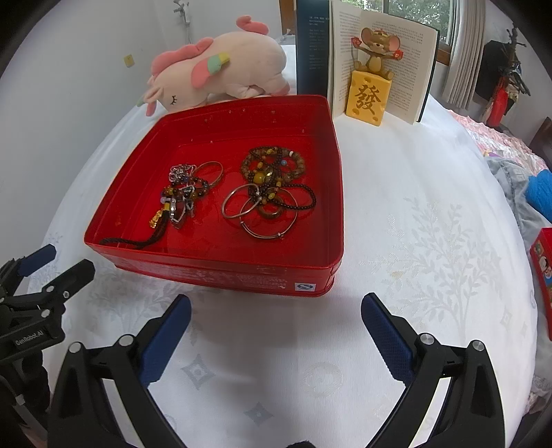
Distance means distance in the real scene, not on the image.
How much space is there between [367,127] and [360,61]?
11.8 centimetres

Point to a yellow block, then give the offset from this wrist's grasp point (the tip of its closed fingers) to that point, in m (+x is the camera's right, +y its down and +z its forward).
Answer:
(368, 92), offset (0.149, -0.265, 0.130)

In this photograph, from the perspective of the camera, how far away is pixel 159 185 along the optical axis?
10.57 inches

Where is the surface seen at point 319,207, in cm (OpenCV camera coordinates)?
(4.6, -2.8, 21.6)

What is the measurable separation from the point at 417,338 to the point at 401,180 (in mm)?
222

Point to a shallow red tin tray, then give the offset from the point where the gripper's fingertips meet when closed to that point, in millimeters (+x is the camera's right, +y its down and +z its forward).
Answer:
(214,272), offset (-44, -11, 13)

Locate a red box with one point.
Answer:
[543,272]

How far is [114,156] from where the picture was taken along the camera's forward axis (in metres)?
0.36

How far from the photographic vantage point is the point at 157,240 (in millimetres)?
221

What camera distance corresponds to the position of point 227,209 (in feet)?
0.76

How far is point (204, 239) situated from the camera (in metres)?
0.21

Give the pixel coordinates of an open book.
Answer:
[412, 69]

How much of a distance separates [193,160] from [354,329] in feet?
0.98

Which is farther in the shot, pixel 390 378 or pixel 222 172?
pixel 222 172

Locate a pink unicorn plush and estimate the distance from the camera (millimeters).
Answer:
(217, 72), 279 millimeters

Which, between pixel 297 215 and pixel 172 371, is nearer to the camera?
pixel 172 371

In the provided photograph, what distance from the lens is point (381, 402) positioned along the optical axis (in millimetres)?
116

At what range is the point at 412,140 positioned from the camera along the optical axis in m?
0.27

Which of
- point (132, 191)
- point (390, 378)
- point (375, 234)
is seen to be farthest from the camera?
point (132, 191)

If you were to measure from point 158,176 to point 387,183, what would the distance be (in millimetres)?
317

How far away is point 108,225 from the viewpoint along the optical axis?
0.19 meters

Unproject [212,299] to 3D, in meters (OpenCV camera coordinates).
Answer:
(-0.057, 0.059, 0.181)
